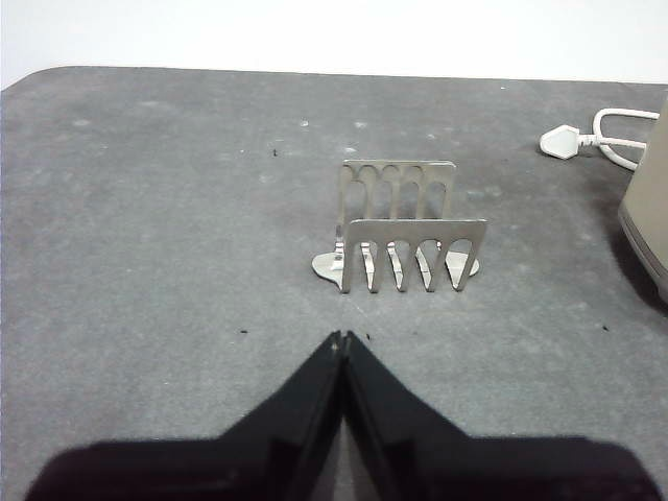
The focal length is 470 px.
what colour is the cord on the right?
it's white
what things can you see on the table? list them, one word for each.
rack, plug, cord
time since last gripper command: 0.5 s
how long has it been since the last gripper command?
it's been 0.5 s since the last gripper command.
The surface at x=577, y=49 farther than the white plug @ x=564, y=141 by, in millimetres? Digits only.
218
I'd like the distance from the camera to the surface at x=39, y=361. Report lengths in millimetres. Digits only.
249
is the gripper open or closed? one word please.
closed
